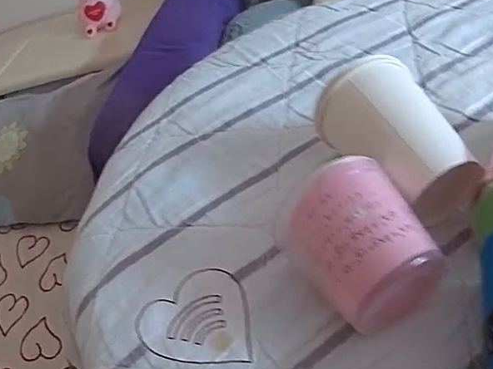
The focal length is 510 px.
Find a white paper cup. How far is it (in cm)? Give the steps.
Pixel: (372, 109)
Opposite edges: (341, 73), (449, 214)
Apparent size = sqrt((449 - 341)**2 + (214 - 73)**2) = 178 px
Real size ~ 10.5 cm
Distance = focal length * real size / apparent size = 510 * 10.5 / 178 = 30.1 cm
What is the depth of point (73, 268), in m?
0.33
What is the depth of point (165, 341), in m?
0.27
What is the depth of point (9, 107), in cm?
103.6
